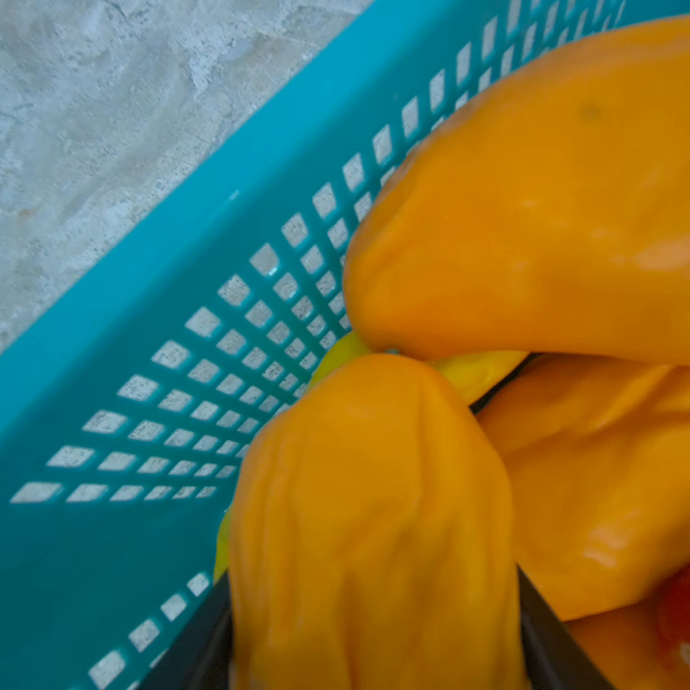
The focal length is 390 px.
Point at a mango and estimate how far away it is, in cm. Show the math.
Pixel: (371, 507)
Edges: (231, 526), (513, 520)
Size in pixels = sqrt((513 - 231)**2 + (526 - 520)**2) = 282 px
Physical size ~ 5.3 cm
Distance from the camera = focal length * physical size / size in pixels = 390 * 5.3 / 282 = 7.3 cm
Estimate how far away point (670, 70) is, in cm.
7.7
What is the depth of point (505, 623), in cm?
6.3
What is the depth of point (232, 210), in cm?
8.6
